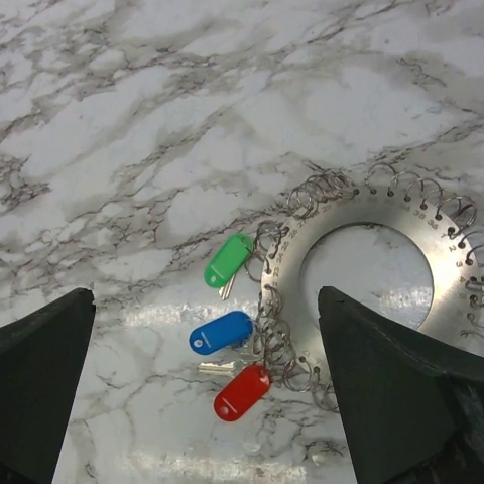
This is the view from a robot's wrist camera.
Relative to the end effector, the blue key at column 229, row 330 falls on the right.
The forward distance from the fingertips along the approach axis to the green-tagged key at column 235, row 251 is one hundred thirteen millimetres.
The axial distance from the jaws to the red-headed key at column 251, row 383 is twenty-four millimetres.
